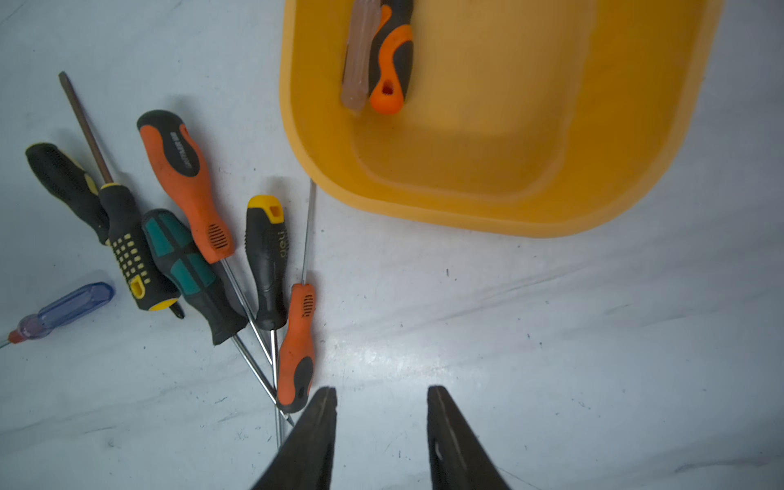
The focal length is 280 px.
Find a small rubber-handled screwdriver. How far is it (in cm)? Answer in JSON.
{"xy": [393, 41], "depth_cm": 15.1}
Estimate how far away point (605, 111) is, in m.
0.139
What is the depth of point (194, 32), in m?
0.195
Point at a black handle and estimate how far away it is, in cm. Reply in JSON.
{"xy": [66, 181], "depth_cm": 20.0}
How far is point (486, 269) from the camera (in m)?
0.181
